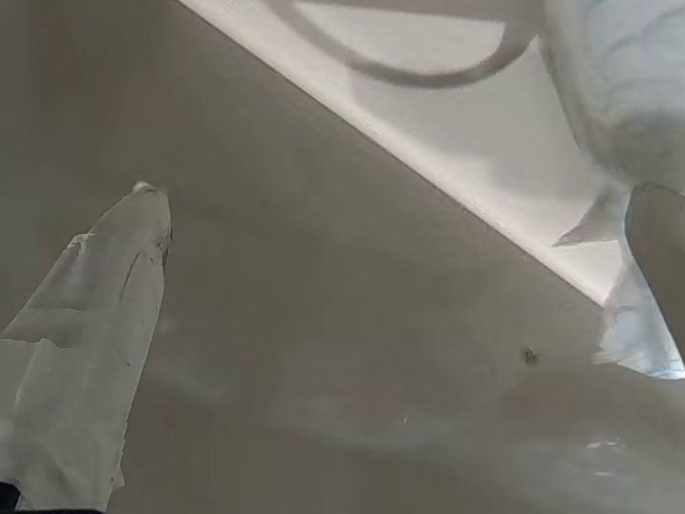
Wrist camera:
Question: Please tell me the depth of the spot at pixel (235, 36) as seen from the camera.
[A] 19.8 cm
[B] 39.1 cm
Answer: [A] 19.8 cm

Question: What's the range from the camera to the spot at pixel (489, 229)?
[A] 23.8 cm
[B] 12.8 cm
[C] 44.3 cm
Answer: [A] 23.8 cm

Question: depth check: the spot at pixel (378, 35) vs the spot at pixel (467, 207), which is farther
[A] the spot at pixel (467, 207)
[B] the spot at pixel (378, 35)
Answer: [A] the spot at pixel (467, 207)

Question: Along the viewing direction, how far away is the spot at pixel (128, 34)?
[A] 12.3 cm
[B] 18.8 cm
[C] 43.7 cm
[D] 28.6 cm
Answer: [B] 18.8 cm

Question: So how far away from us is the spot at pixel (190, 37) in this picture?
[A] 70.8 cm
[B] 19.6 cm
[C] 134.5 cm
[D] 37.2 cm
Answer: [B] 19.6 cm

